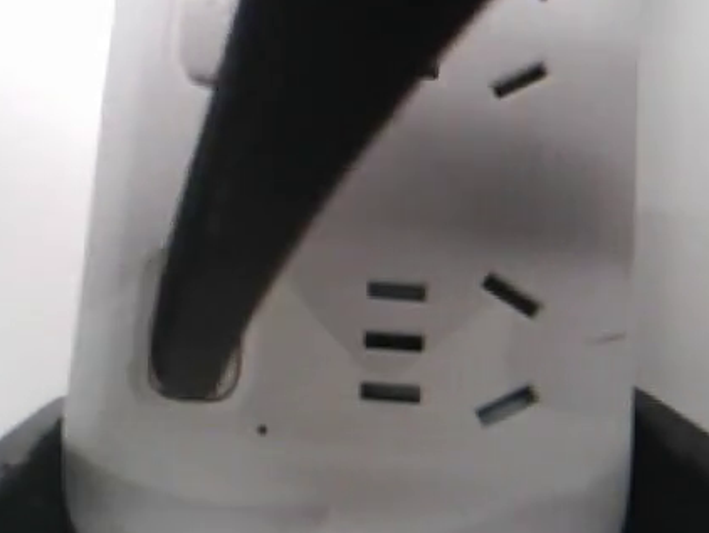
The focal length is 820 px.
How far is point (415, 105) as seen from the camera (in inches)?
4.22

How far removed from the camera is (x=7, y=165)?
14.0 centimetres

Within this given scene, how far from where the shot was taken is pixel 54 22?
143mm

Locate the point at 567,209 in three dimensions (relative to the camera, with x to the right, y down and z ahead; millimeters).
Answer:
(27, -7, 105)

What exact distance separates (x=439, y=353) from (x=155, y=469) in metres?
0.04

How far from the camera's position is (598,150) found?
106 mm

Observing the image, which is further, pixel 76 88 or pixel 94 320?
pixel 76 88

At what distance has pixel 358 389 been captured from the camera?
100 millimetres

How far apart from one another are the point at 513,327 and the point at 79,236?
0.248ft

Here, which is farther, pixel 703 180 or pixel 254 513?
pixel 703 180

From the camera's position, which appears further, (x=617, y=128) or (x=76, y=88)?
(x=76, y=88)

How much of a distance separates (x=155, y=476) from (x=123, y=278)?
0.97 inches

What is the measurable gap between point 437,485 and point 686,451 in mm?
32

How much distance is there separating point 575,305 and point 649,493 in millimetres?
29

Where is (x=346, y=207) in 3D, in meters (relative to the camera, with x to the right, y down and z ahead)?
(-0.001, -0.007, 0.105)

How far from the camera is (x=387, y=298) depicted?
0.336ft

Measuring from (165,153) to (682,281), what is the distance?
85 millimetres

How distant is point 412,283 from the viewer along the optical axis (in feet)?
0.34

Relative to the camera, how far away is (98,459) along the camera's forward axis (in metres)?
0.10

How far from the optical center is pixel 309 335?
0.334ft

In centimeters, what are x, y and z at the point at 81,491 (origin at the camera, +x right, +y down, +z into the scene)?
(-3.3, 2.7, 10.0)
